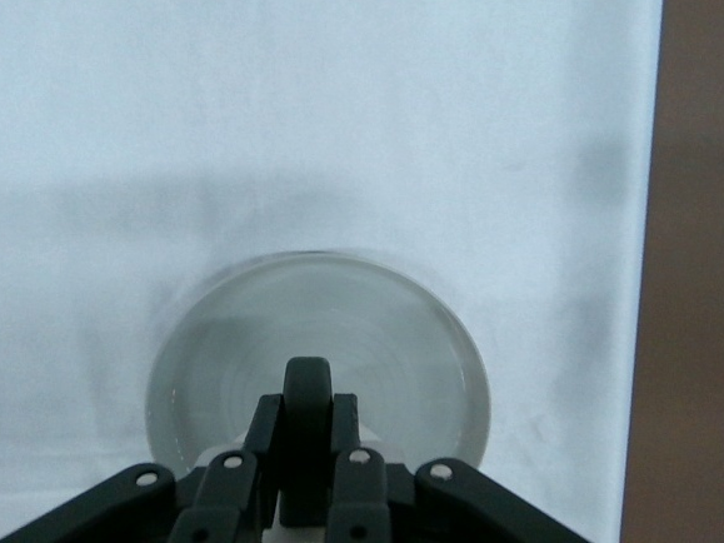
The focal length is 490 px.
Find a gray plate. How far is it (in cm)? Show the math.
Position in the image: (399, 349)
Opposite edges: (154, 366), (479, 356)
Apparent size = sqrt((479 - 154)^2 + (366 - 356)^2) = 325 px
Physical size: about 17.5 cm
Distance from the camera = focal length * physical size / apparent size = 490 * 17.5 / 325 = 26.4 cm
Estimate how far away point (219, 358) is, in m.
0.257
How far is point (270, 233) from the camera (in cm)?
25.2
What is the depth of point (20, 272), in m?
0.255
